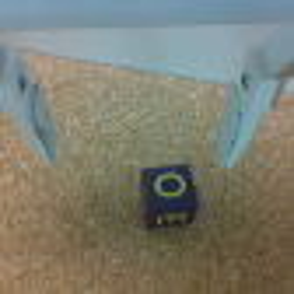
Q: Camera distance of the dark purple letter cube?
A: Close to 256 mm.
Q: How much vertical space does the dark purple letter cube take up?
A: Its top is 35 mm up.
